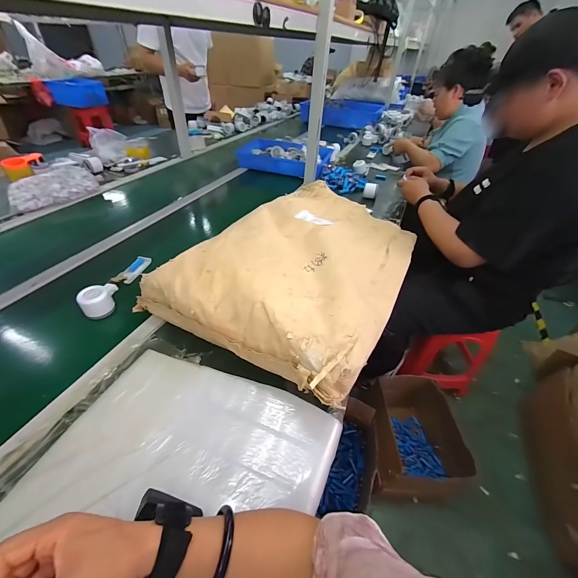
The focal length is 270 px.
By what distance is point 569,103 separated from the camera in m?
0.68

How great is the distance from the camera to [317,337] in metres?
0.45

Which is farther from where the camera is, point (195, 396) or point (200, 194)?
point (200, 194)

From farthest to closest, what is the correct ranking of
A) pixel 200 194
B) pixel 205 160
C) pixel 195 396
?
pixel 205 160 > pixel 200 194 > pixel 195 396

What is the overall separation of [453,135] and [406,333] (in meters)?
0.94

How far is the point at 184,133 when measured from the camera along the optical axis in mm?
1325

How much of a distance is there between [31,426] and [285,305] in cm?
43.7

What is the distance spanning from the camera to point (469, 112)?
1216mm

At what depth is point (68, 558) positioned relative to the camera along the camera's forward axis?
21.9cm

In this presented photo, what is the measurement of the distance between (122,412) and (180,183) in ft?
4.34

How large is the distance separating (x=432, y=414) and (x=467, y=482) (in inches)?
9.71

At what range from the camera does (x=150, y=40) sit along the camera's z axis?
5.398 ft

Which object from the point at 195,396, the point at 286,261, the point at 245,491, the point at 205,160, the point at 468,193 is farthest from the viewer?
the point at 205,160

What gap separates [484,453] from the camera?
45.46 inches

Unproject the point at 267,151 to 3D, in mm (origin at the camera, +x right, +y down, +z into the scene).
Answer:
(-105, -662, 1319)

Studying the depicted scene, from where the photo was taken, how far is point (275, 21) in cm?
69.8

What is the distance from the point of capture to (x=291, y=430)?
17.17 inches

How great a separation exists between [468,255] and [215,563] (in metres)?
0.86

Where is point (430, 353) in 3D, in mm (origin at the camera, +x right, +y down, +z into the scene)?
(572, 260, 1105)

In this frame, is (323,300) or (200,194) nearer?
(323,300)

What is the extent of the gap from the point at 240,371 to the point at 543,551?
4.211 feet

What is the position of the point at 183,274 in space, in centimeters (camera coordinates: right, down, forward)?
(-20.5, -2.8, 53.0)

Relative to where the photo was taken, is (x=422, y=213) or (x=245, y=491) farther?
(x=422, y=213)
